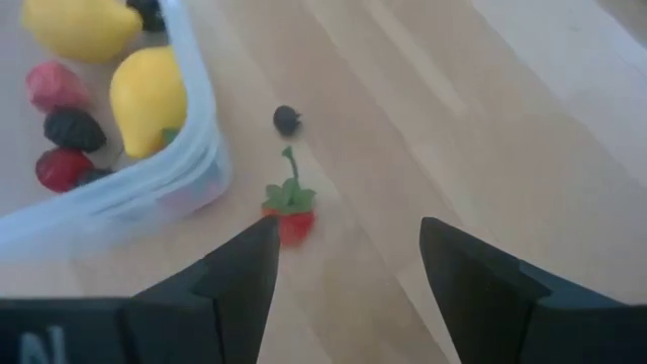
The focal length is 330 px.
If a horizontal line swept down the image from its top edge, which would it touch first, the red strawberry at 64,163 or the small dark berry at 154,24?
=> the small dark berry
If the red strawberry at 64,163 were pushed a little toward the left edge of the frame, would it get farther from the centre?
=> yes
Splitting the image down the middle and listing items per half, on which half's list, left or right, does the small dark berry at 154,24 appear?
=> left
